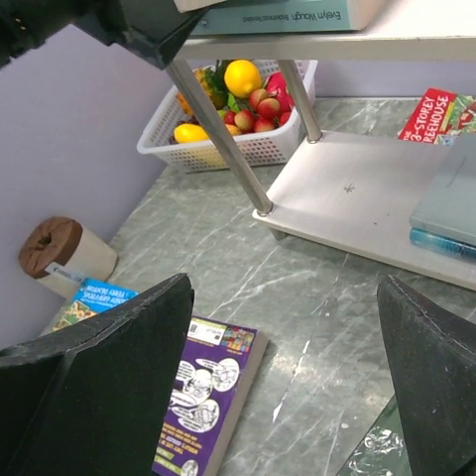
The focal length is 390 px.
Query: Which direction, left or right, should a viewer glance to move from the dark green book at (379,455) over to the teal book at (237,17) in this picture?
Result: left
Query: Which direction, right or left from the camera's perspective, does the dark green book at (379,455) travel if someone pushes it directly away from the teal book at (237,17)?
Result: right
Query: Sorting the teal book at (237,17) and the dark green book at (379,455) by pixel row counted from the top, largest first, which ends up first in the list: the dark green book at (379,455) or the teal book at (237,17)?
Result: the dark green book
